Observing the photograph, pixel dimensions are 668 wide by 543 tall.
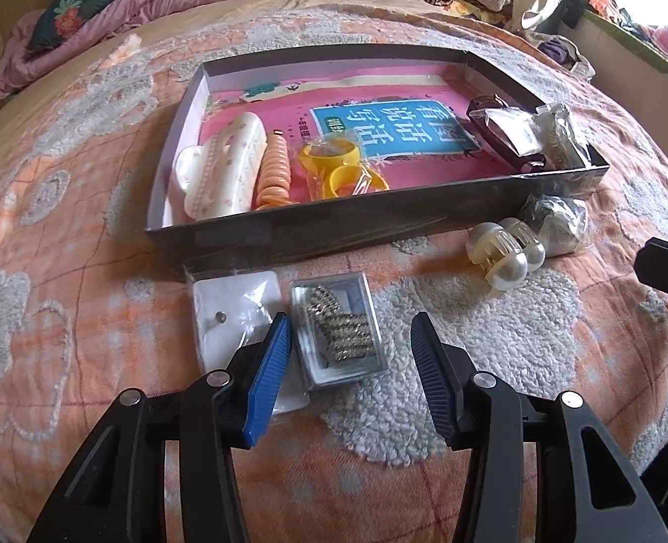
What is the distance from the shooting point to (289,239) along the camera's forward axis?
0.450 feet

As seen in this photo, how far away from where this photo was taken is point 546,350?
0.128m

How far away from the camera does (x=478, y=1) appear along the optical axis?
1.006 meters

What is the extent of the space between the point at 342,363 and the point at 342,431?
0.030 meters

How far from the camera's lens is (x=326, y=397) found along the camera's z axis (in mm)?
122

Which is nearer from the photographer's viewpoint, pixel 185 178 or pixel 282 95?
pixel 185 178

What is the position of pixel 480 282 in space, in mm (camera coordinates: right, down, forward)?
(79, 7, 153)

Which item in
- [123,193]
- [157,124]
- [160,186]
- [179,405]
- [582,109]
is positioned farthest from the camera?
[582,109]

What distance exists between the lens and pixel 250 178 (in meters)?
0.154

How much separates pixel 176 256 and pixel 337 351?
8.3 cm

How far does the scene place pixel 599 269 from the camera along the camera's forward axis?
155 millimetres

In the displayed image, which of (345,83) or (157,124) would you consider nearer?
(157,124)

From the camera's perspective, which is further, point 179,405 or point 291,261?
point 291,261

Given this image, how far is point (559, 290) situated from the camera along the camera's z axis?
0.148 meters

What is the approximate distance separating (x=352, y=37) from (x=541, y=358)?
46.8cm

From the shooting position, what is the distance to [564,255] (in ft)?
0.532

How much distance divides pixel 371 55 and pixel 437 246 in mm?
237

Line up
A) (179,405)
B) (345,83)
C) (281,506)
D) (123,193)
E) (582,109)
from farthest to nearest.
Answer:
(582,109) → (345,83) → (123,193) → (281,506) → (179,405)

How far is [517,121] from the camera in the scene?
0.167 meters

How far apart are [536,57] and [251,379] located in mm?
742

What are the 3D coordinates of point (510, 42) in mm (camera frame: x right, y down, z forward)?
(390, -503, 456)

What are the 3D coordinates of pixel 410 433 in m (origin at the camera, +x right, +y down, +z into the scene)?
(0.030, 0.067, 0.111)

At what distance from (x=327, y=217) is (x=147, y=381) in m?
0.114
